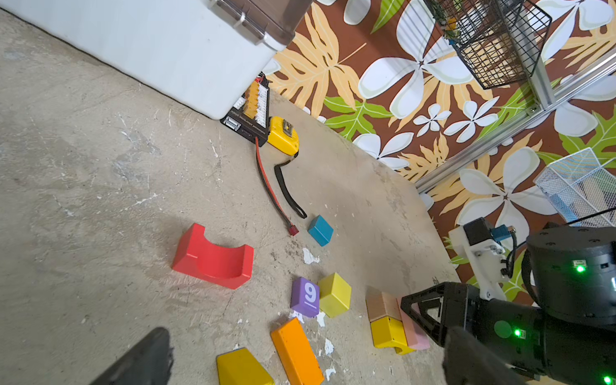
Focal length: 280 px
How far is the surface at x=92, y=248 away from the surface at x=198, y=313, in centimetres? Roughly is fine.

Around 9 centimetres.

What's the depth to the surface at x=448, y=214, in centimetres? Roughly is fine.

Estimated at 86 centimetres.

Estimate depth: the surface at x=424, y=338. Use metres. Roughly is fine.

Around 0.37 metres.

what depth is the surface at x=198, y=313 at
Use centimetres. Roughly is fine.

I'd say 23 centimetres.

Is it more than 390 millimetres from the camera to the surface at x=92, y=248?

no

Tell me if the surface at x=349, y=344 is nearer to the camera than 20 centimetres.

no

